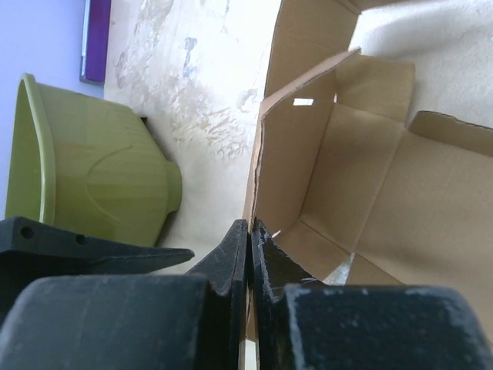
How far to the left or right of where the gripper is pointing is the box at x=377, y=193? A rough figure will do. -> Lining my fingers up with the box at x=377, y=193 takes a sideways move of 4 in right.
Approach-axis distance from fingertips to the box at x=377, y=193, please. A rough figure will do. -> The axial distance from the jaws to the box at x=377, y=193 is 2 in.
